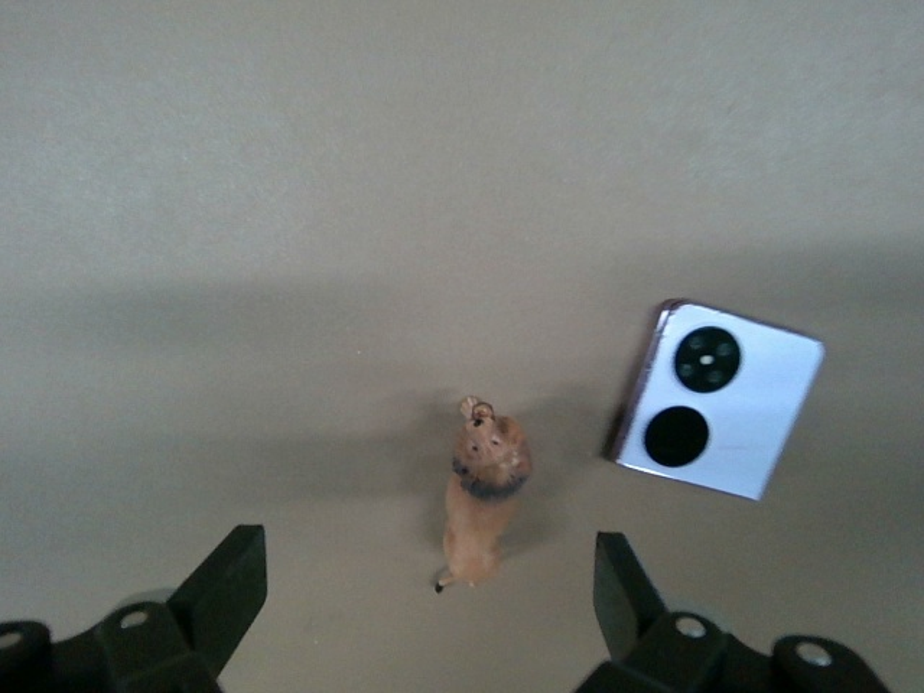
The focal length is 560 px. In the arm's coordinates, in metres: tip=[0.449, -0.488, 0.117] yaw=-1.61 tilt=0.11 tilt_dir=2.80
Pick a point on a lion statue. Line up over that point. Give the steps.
Lion statue: at (484, 498)
Where the gripper would land: (454, 428)
Offset right in the picture ~ 0.015 m
Offset up in the picture ~ -0.008 m
Picture right, in the arm's axes = (cos(yaw), sin(yaw)) = (cos(-1.61), sin(-1.61)) = (-0.039, -0.999)
Picture up, in the arm's axes = (-sin(yaw), cos(yaw)) = (0.999, -0.039)
Move = offset right * picture right + offset up * picture up = 0.015 * (-0.039, -0.999) + (-0.008) * (0.999, -0.039) = (-0.009, -0.015) m
New position = tip + move = (0.449, -0.488) + (-0.009, -0.015) = (0.440, -0.503) m
Distance to move = sqrt((-0.009)**2 + (-0.015)**2) = 0.017 m
Already lined up (within 0.02 m)? 0.017 < 0.02, so yes
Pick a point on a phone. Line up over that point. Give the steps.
Phone: at (715, 419)
Where the gripper would land: (454, 428)
Offset right in the picture ~ 0.125 m
Offset up in the picture ~ 0.008 m
Picture right, in the arm's axes = (cos(yaw), sin(yaw)) = (cos(-1.61), sin(-1.61)) = (-0.039, -0.999)
Picture up, in the arm's axes = (-sin(yaw), cos(yaw)) = (0.999, -0.039)
Move = offset right * picture right + offset up * picture up = 0.125 * (-0.039, -0.999) + 0.008 * (0.999, -0.039) = (0.003, -0.125) m
New position = tip + move = (0.449, -0.488) + (0.003, -0.125) = (0.452, -0.613) m
Distance to move = sqrt(0.003**2 + (-0.125)**2) = 0.125 m
Already lined up (within 0.02 m)? 0.125 >= 0.02, so no
